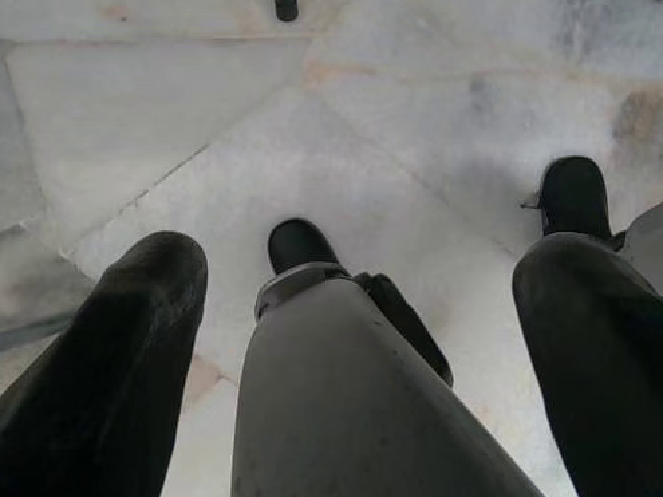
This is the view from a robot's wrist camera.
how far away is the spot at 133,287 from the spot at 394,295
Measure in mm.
approximately 252 millimeters
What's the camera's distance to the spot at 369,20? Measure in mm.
approximately 568 millimeters
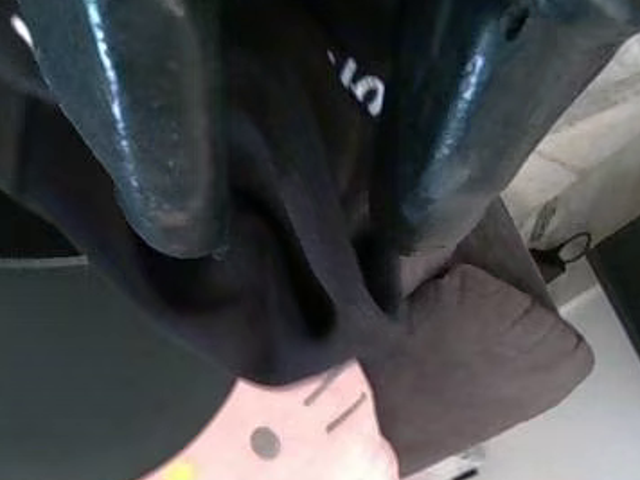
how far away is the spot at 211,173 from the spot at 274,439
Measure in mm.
approximately 688 millimeters
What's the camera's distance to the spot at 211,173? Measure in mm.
approximately 75 millimeters
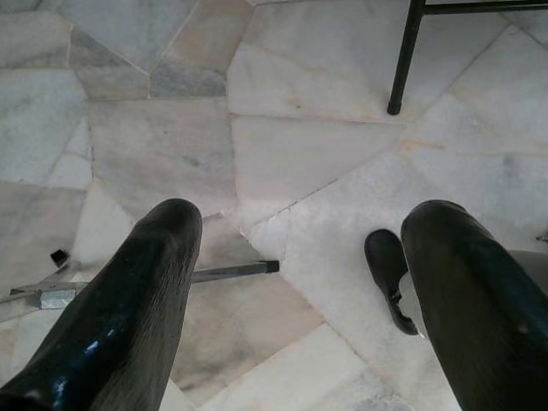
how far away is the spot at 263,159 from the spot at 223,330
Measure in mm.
approximately 329 millimeters
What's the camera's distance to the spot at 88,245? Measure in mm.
approximately 706 millimeters
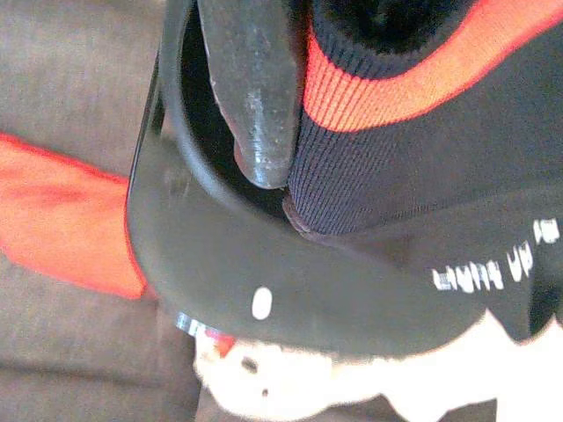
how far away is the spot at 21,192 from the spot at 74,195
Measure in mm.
approximately 84 millimeters
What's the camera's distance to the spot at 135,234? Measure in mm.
approximately 342 millimeters
